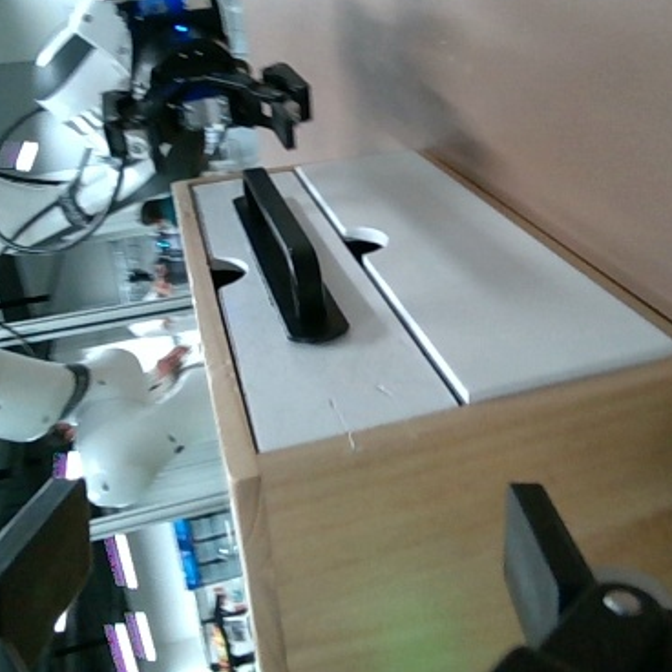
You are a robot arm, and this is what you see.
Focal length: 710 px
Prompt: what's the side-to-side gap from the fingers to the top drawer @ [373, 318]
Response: 0.9 in to the right.

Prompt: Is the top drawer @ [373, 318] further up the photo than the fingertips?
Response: Yes.

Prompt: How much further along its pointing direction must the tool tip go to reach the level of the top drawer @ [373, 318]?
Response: 6.6 in.

